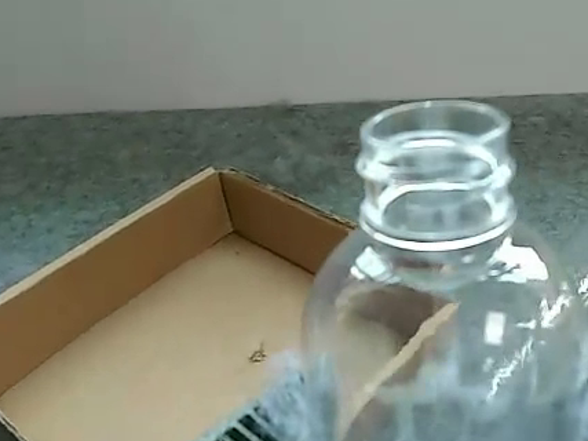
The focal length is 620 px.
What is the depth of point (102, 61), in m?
0.44
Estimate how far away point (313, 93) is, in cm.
45.6
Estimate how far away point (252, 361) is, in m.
0.28
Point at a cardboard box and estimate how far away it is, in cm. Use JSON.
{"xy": [120, 350], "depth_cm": 28.9}
